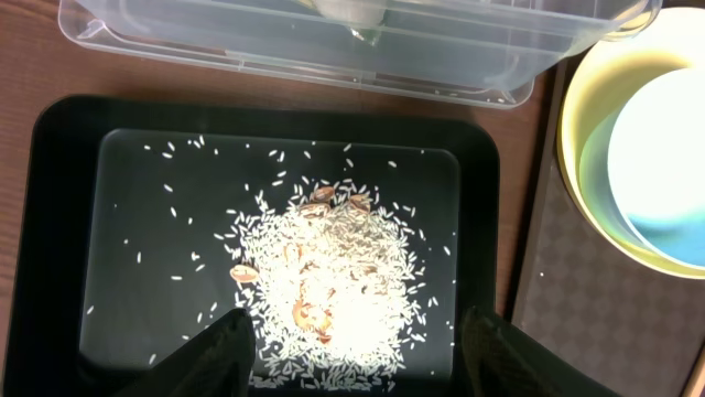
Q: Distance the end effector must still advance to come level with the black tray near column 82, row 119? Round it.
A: Approximately 6 in.
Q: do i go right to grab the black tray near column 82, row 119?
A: No
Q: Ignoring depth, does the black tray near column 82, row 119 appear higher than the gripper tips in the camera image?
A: Yes.
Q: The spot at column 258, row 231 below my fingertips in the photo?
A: No.
